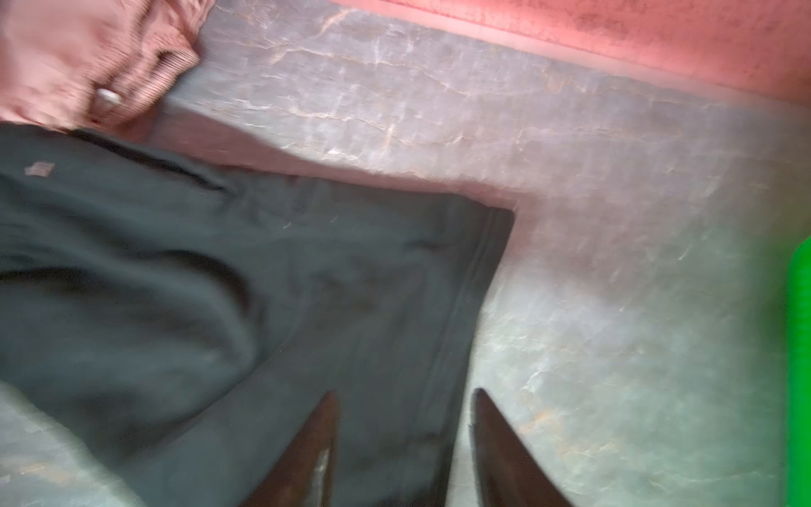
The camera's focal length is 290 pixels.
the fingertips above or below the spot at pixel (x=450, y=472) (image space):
above
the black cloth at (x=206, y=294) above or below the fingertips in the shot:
above
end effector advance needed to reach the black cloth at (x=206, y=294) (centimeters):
13.7
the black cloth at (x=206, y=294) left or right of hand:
left
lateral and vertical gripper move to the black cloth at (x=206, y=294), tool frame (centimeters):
left by 16.0 / down by 5.5
